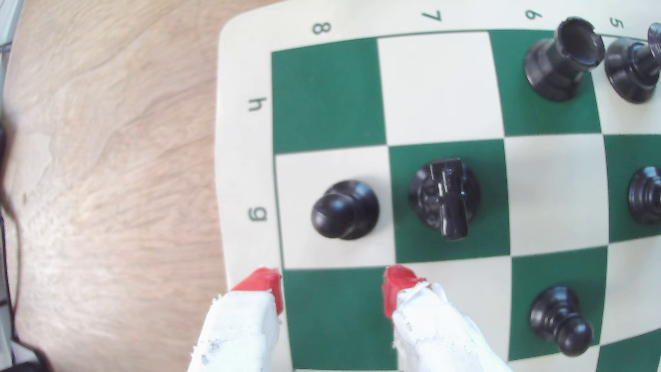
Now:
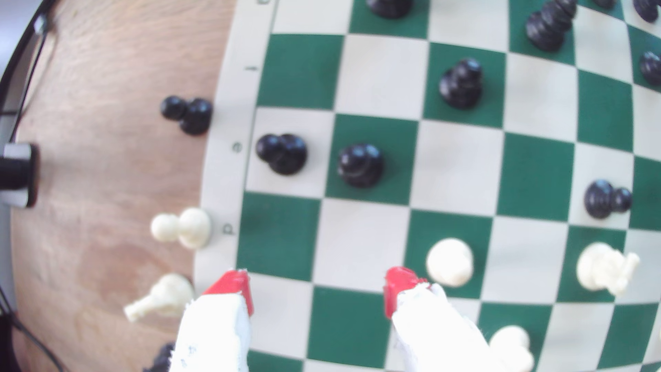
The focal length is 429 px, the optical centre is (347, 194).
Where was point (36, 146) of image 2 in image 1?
[45, 355]
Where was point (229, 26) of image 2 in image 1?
[226, 255]
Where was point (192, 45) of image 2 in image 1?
[184, 281]
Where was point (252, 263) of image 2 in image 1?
out of view
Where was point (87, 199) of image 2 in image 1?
out of view
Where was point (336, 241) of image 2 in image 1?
out of view
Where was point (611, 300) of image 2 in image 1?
out of view
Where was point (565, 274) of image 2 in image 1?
out of view
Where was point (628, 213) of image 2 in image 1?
out of view
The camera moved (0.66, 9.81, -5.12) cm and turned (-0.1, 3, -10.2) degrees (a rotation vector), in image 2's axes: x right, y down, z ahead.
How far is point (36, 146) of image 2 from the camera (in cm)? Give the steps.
In image 1: (45, 355)
Lens distortion: too large to triangulate
Depth by eye ≈ 21.4 cm
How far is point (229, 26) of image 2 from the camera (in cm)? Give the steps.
In image 1: (226, 255)
Lens distortion: too large to triangulate
Depth by eye ≈ 19.3 cm
